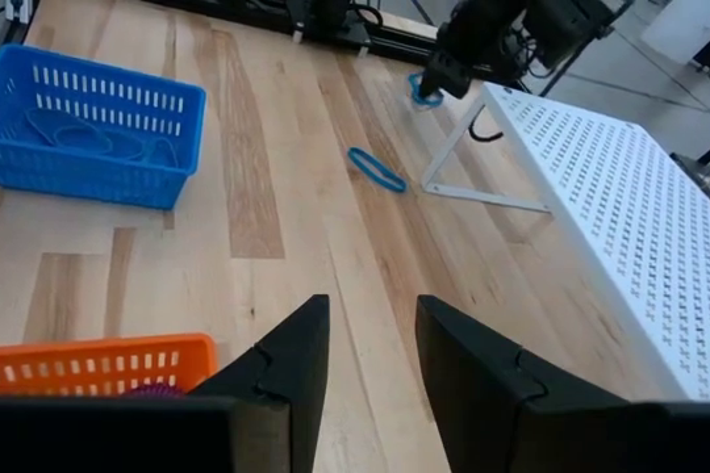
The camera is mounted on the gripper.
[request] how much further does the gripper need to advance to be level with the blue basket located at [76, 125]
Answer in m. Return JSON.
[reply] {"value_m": 0.288}
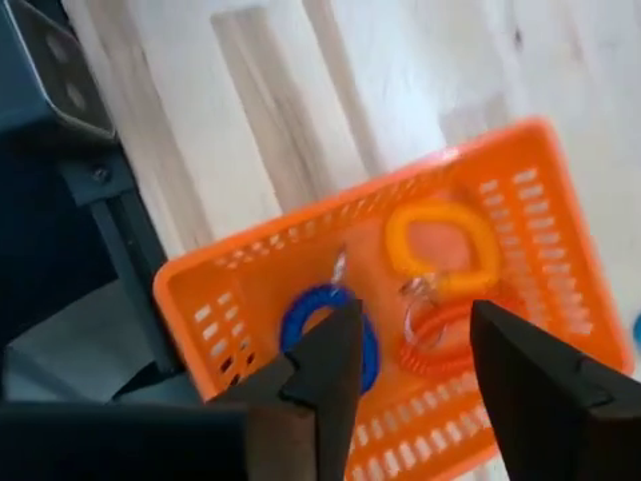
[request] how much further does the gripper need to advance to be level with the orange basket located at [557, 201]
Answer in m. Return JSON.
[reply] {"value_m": 0.070}
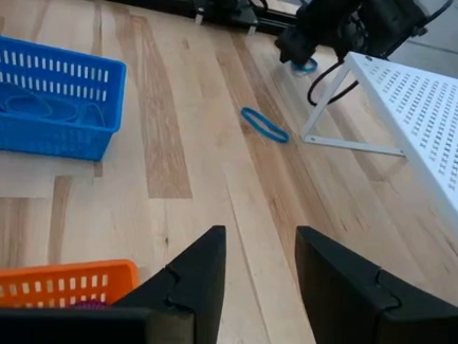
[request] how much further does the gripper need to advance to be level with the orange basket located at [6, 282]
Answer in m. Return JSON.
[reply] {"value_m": 0.081}
